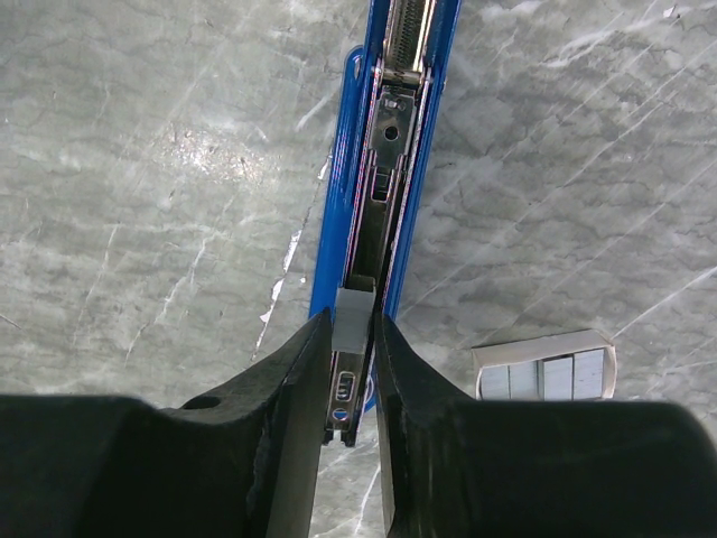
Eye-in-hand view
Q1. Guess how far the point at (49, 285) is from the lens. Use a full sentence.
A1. Measured from the camera, the point at (49, 285) is 17.9 cm away.

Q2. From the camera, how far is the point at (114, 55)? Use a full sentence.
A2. The distance from the camera to the point at (114, 55) is 14.2 cm.

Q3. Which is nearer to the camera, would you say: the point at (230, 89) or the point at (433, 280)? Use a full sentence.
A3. Checking the point at (230, 89) against the point at (433, 280), the one with less depth is the point at (230, 89).

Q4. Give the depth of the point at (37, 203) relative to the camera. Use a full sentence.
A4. From the viewpoint of this photo, the point at (37, 203) is 16.3 cm away.

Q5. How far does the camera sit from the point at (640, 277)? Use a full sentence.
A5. From where the picture was taken, the point at (640, 277) is about 18.1 cm away.

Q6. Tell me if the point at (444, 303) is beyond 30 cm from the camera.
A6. no

